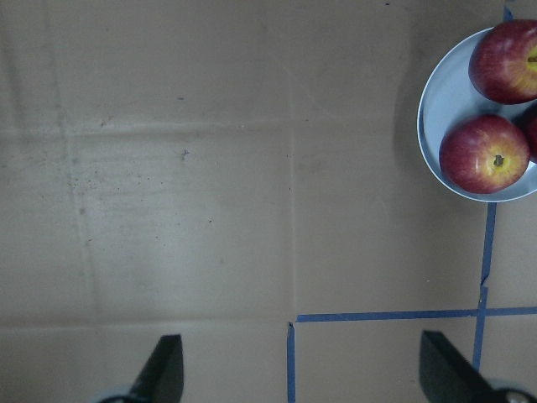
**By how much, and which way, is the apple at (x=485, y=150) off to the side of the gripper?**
Something like 0.190 m to the right.

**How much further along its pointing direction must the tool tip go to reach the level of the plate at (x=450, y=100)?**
The plate is 0.276 m ahead.

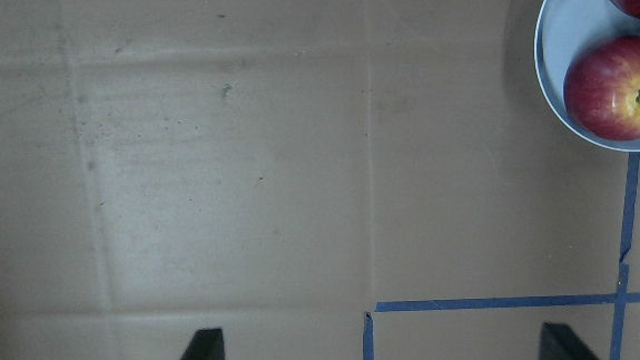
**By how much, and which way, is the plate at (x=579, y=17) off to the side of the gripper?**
Something like 0.179 m to the right.

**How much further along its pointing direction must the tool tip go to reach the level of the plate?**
The plate is 0.277 m ahead.

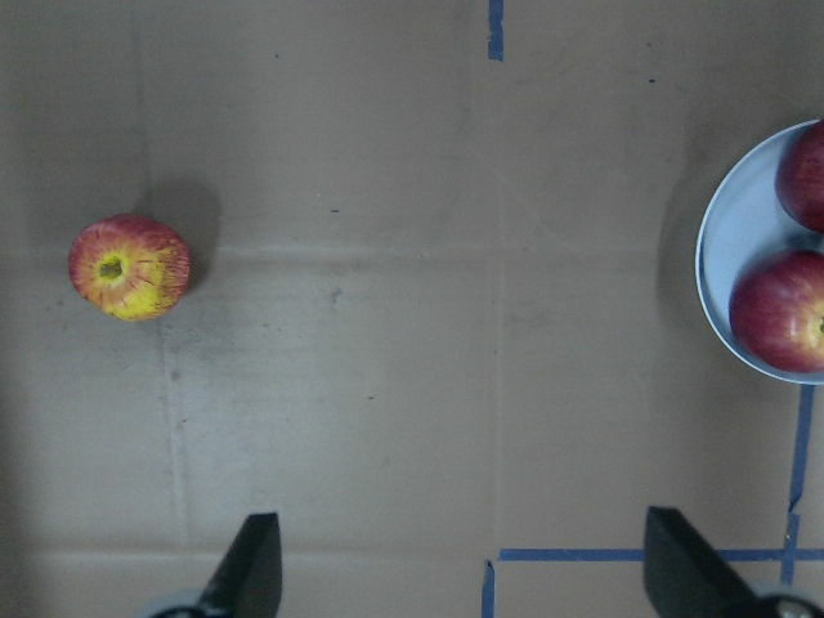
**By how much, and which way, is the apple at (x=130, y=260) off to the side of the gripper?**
Something like 0.192 m to the left.

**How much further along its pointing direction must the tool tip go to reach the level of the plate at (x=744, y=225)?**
The plate is 0.274 m ahead.

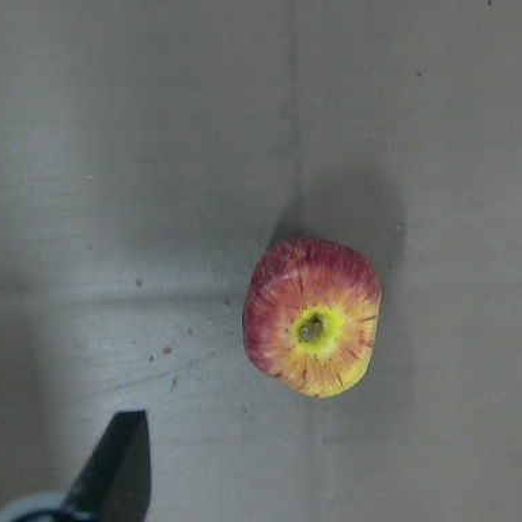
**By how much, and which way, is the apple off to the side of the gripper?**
Something like 0.004 m to the left.

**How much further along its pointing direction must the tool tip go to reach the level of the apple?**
The apple is 0.117 m ahead.

